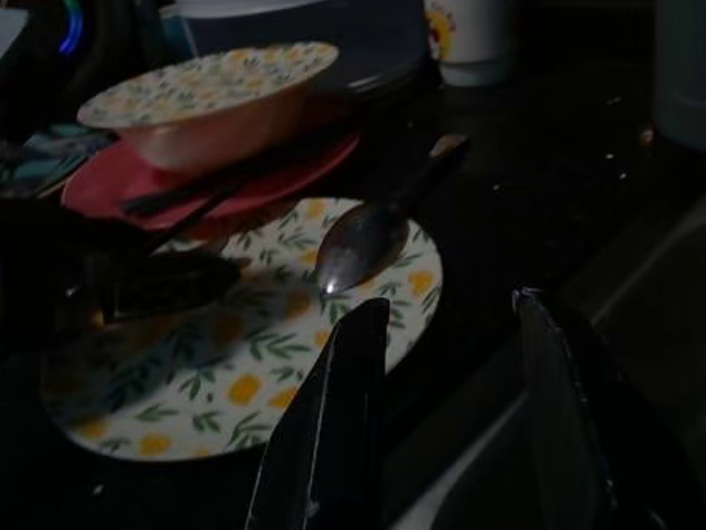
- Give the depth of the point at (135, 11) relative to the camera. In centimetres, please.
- 61 centimetres
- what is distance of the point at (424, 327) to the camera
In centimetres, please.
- 28 centimetres
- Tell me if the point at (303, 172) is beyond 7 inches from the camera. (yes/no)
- Yes
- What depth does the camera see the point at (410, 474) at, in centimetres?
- 25 centimetres
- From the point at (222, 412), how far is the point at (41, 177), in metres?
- 0.34 metres
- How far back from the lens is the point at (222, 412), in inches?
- 10 inches
